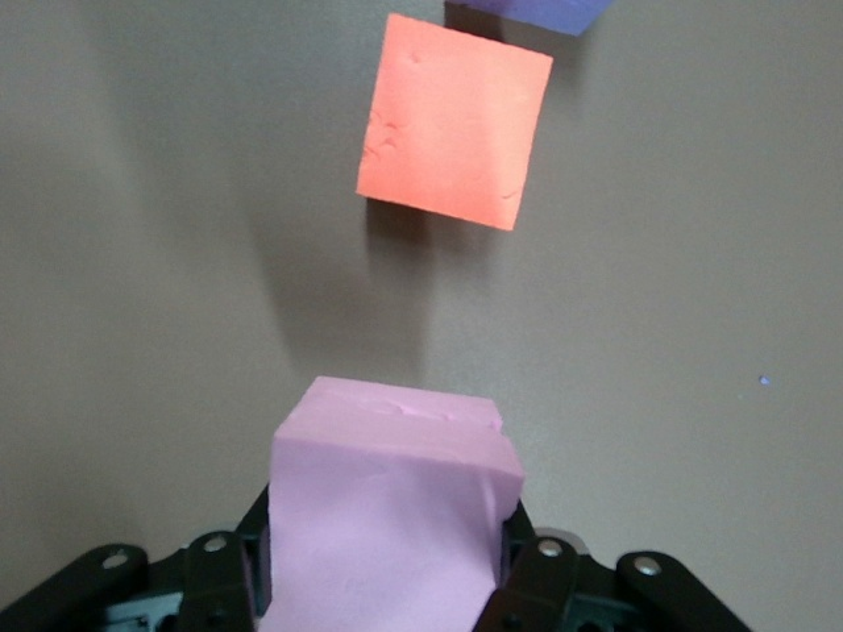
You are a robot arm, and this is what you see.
Question: Could you tell me whether the orange block at (x=455, y=119) would fit into a gap 0.04 m wide? Return a boolean.
Answer: false

Question: Looking at this photo, what's the depth of the orange block at (x=455, y=119)? Report lengths in meters. Number only.
Answer: 0.181

